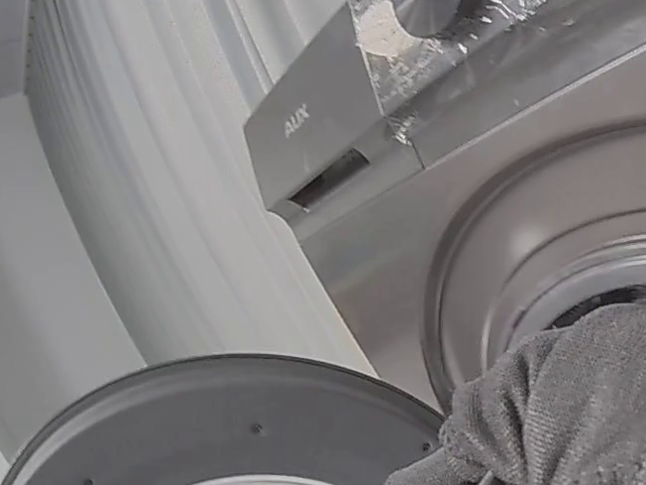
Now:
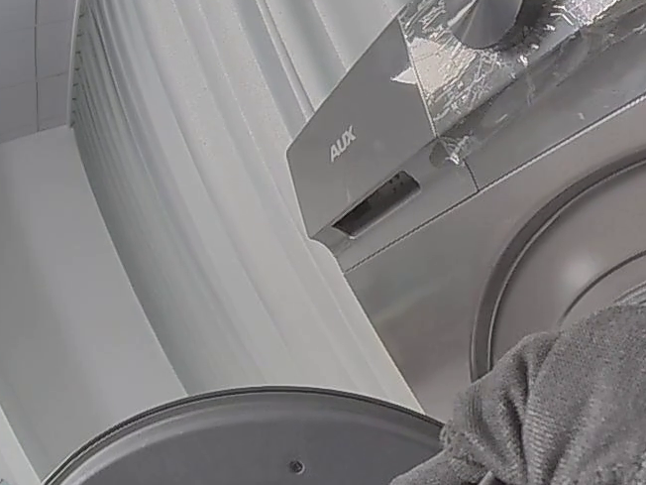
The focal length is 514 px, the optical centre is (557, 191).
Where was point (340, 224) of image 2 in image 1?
[295, 198]
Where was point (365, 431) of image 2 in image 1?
[323, 395]
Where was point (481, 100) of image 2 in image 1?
[424, 84]
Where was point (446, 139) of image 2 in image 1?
[393, 119]
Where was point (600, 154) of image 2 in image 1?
[534, 137]
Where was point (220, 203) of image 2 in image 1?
[178, 173]
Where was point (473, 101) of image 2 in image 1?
[417, 85]
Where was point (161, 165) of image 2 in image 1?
[118, 134]
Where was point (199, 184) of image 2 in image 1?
[157, 154]
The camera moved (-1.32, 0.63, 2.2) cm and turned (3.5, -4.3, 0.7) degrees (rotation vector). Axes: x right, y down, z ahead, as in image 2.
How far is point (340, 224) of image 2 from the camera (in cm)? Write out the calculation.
Same point in image 1: (295, 198)
Lens distortion: too large to triangulate
Depth by eye ~ 41.2 cm
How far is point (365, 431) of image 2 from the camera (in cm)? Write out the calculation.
Same point in image 1: (323, 395)
Lens distortion: too large to triangulate
Depth by eye ~ 32.6 cm
